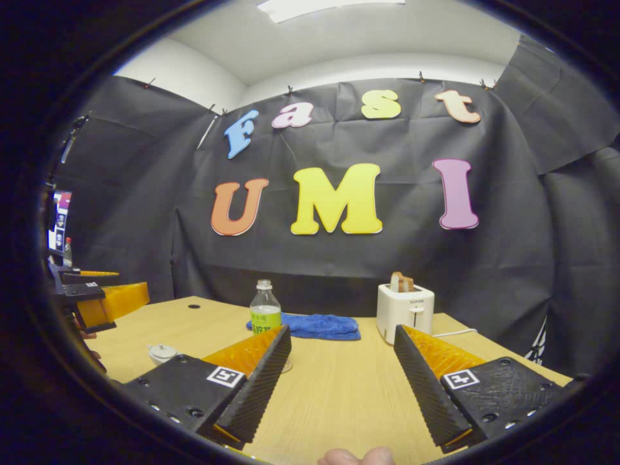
Need depth of pixel (213,350) from the camera.
a: 602 mm
b: 355 mm
=> b
What is the depth value of the bottle located at (265,311)?
a: 313 mm
b: 624 mm
=> a
How far into the scene is pixel (340,290), counting from the camera?
a: 624 mm
b: 1048 mm
=> a
